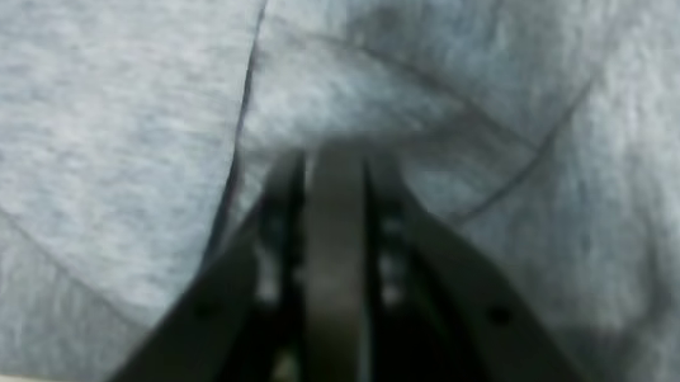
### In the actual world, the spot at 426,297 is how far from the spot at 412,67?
1.9 inches

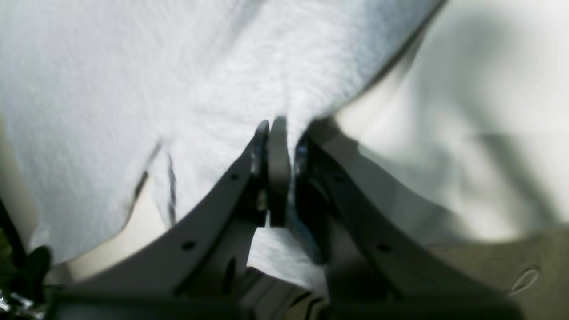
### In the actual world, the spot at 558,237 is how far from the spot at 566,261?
2.9 inches

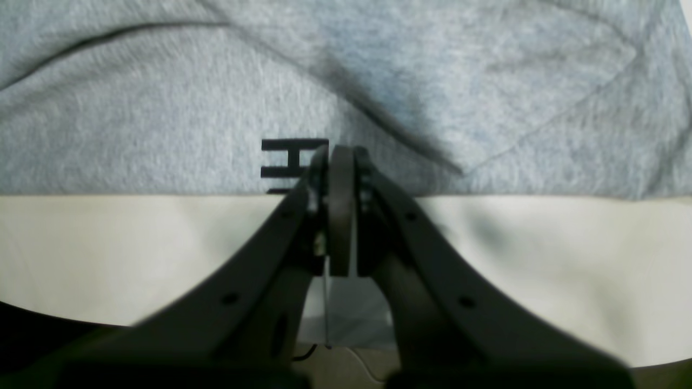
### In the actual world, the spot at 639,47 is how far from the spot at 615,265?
3.5 inches

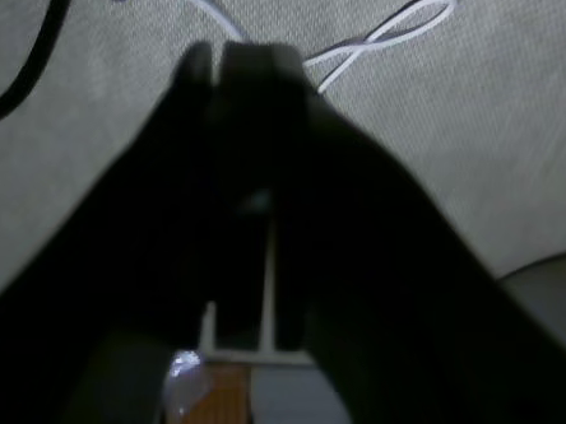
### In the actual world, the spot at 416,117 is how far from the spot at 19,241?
25.9 inches

